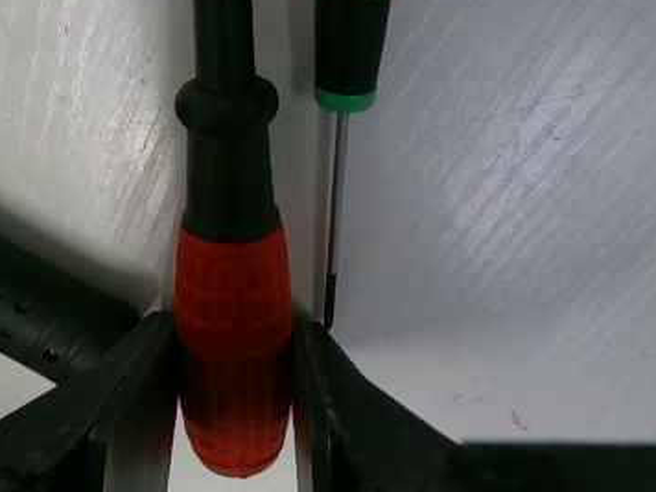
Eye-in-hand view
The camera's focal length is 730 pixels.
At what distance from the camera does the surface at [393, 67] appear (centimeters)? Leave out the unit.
11.8

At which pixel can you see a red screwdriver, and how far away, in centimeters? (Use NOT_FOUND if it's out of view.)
[222, 170], 11.2 cm

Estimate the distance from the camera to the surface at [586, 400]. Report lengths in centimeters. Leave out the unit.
15.7

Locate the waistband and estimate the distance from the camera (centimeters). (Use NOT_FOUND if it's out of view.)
NOT_FOUND

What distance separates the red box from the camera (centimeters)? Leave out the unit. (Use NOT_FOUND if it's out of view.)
NOT_FOUND

